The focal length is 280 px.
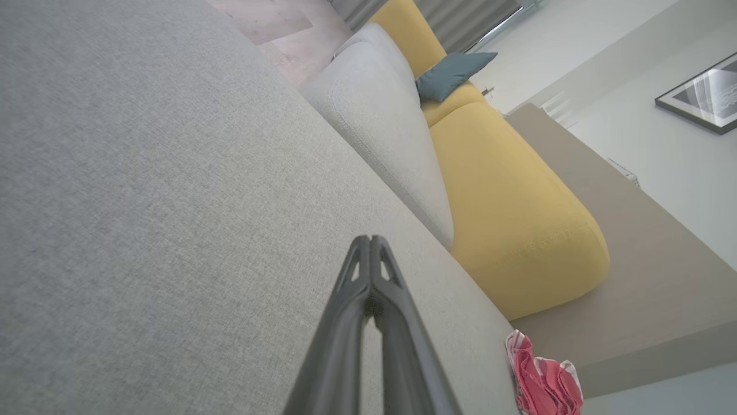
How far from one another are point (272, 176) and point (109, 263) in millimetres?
139

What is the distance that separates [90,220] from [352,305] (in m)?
0.152

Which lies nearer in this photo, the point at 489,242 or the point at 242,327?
the point at 242,327

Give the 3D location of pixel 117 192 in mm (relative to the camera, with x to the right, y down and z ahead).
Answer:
(-139, -16, 151)

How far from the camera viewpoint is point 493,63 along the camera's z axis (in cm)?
247.6

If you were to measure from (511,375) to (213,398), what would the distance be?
48.8cm

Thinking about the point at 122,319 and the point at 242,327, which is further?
the point at 242,327

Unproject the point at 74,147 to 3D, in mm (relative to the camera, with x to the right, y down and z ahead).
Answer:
(-159, -39, 145)

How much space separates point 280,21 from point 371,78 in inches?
41.81

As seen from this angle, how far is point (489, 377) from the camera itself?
1.296 ft

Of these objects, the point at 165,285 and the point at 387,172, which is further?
the point at 387,172

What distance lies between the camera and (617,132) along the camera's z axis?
1.459m

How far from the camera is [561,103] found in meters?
1.704

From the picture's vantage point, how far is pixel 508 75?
6.995 ft

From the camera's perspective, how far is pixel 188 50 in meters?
0.256

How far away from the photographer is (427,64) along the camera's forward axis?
2.510 metres

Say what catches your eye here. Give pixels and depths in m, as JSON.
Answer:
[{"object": "garment", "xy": [544, 380], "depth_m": 0.467}]

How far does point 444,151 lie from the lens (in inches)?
52.41
